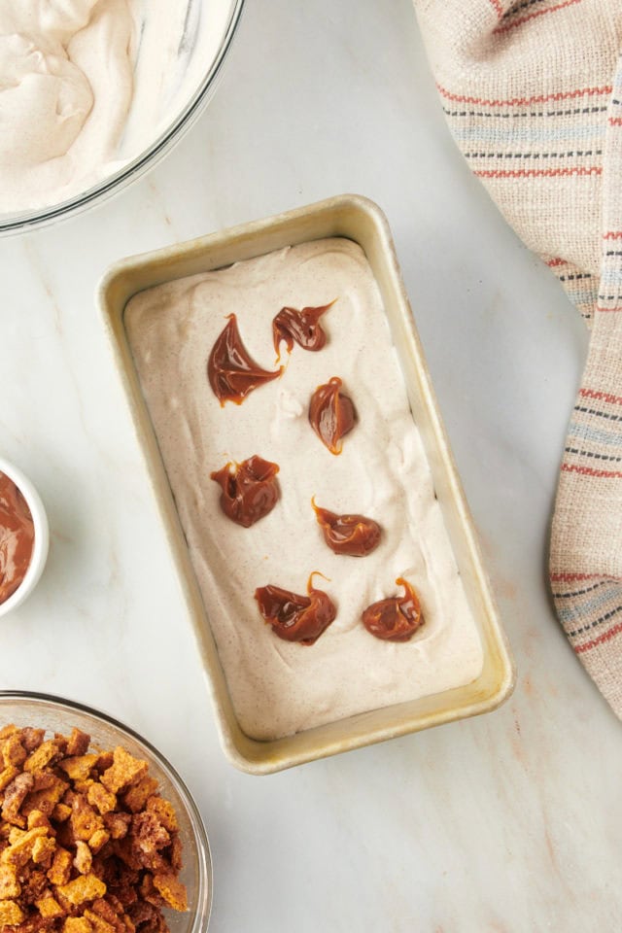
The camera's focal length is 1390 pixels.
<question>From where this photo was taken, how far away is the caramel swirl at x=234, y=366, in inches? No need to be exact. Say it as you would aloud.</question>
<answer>Twenty-five inches</answer>
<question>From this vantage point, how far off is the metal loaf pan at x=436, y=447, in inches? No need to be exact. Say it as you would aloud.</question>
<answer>Twenty-four inches</answer>
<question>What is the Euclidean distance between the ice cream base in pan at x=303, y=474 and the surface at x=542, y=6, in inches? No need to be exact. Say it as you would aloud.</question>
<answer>Ten inches</answer>
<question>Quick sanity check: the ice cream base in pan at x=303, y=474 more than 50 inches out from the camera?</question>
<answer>No</answer>
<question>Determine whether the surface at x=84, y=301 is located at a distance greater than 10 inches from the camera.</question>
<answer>Yes</answer>
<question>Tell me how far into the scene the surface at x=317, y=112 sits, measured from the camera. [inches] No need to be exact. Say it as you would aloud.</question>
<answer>Twenty-seven inches</answer>
